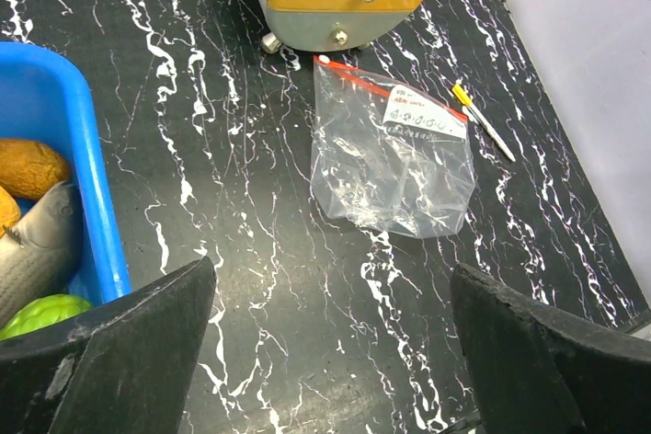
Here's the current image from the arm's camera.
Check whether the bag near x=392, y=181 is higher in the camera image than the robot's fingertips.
Yes.
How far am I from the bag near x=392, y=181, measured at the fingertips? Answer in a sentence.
The straight-line distance between the gripper tips and the bag near x=392, y=181 is 417 millimetres.
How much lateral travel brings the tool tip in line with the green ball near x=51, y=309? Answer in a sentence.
The side offset from the fingertips to the green ball near x=51, y=309 works out to 209 millimetres left.
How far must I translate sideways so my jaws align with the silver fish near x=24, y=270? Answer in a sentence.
With respect to the gripper tips, the lateral displacement of the silver fish near x=24, y=270 is 247 millimetres left.
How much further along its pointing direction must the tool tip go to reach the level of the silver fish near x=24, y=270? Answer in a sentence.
The approach-axis offset between the TCP and the silver fish near x=24, y=270 is 86 millimetres.
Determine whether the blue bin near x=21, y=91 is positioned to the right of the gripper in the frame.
No.
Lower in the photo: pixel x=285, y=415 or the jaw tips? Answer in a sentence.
In the photo, pixel x=285, y=415 appears lower than the jaw tips.
